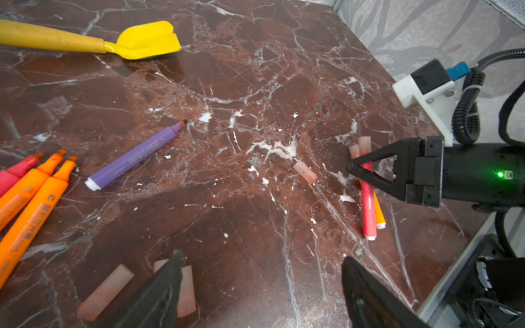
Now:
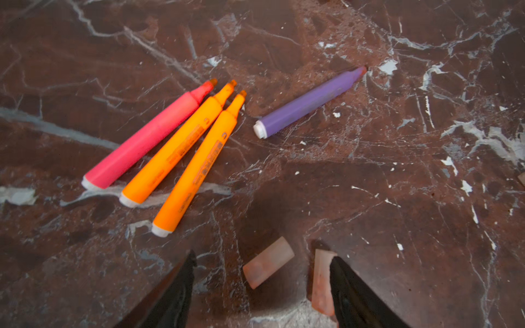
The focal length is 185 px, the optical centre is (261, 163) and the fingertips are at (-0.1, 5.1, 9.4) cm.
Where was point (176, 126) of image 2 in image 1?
out of view
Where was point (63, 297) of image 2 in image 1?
out of view
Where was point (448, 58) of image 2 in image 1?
[244, 106]
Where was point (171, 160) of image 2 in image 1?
out of view
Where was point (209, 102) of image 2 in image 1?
[32, 173]
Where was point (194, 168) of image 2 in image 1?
[13, 236]
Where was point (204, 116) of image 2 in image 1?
[27, 186]
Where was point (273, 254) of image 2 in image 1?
[110, 283]
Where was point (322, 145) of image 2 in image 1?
[157, 181]
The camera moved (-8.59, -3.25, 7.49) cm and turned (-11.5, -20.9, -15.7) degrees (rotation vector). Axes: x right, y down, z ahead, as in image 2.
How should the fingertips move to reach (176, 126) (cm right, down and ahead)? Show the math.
In image 1: out of view, so can't triangulate
Depth by eye ≈ 15.0 cm
Right of the camera ≈ -6.9 cm
Down from the camera ≈ -2.7 cm
From the fingertips = (right, down, depth) − fingertips = (-6.9, -2.7, 15.0) − (-0.1, 5.1, 9.4) = (-6.8, -7.8, 5.6) cm
Is that point where the fingertips would close? no
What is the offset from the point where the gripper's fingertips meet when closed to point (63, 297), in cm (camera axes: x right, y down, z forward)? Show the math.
In image 1: out of view, so can't triangulate
Depth by eye ≈ 12.5 cm
Right of the camera ≈ -13.5 cm
Down from the camera ≈ 8.5 cm
From the fingertips = (right, down, depth) − fingertips = (-13.5, 8.5, 12.5) − (-0.1, 5.1, 9.4) = (-13.4, 3.4, 3.1) cm
Is that point where the fingertips would close? no
